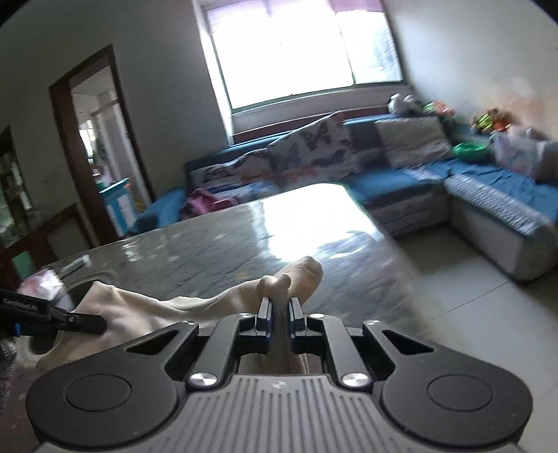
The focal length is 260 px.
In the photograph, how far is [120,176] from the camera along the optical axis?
3.807 metres

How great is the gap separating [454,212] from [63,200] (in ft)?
11.237

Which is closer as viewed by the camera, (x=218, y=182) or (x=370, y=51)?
(x=218, y=182)

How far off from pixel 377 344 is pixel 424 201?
1.591m

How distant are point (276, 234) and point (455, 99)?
8.095 ft

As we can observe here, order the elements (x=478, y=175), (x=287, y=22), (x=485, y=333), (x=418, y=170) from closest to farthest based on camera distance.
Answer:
1. (x=485, y=333)
2. (x=478, y=175)
3. (x=418, y=170)
4. (x=287, y=22)

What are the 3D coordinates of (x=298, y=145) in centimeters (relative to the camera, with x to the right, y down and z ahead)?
(15.3, -69.5, 179.2)

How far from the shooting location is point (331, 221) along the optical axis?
1.443 ft

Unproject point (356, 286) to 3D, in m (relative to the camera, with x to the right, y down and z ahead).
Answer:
(0.090, 0.052, 0.279)

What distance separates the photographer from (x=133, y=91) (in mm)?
1698

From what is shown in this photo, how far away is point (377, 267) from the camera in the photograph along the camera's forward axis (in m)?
0.298

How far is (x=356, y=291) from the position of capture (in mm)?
272

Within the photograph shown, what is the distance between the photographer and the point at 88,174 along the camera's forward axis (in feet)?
6.876

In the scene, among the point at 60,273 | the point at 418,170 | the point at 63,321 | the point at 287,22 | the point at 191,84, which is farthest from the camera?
the point at 287,22

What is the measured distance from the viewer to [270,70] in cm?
235.7

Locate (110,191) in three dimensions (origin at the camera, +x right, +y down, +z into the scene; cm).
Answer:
(-203.8, -60.2, 265.6)

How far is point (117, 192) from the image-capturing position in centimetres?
293.8

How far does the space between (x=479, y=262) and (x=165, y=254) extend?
58.49 inches

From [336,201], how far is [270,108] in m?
2.316

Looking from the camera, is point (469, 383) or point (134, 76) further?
point (134, 76)

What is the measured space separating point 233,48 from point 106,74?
2064mm

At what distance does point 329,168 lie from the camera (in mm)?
1792

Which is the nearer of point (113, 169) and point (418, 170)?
point (418, 170)
